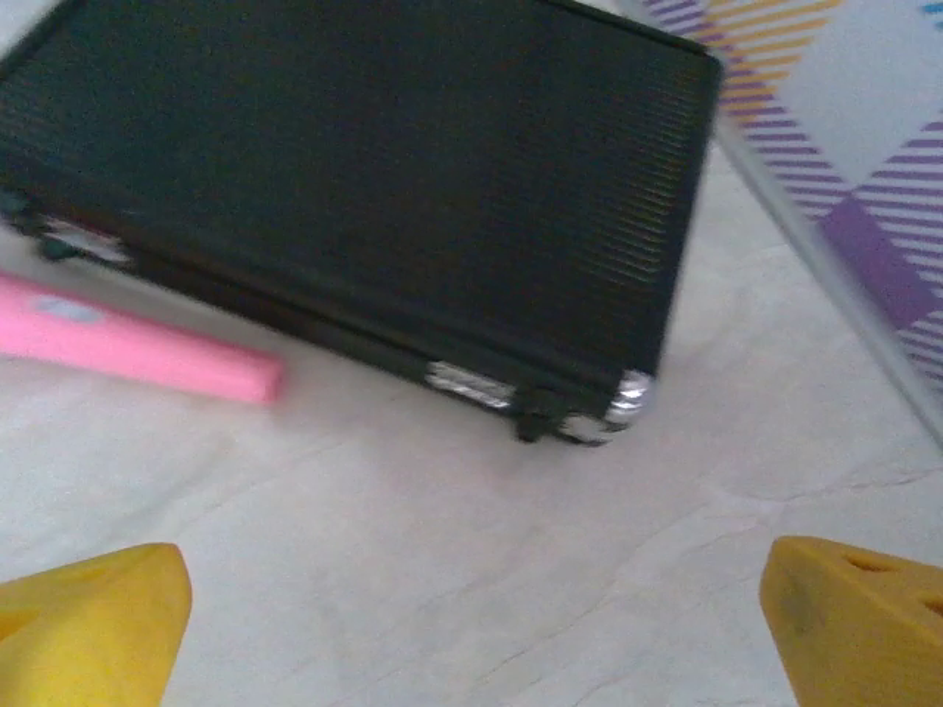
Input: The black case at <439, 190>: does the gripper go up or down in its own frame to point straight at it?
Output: up
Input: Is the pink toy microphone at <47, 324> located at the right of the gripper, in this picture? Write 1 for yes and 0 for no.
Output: 0
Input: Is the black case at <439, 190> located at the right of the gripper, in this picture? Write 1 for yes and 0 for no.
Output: 0
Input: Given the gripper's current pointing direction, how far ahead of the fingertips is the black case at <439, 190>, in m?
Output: 0.164
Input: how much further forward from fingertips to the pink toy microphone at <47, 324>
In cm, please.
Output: 14.3
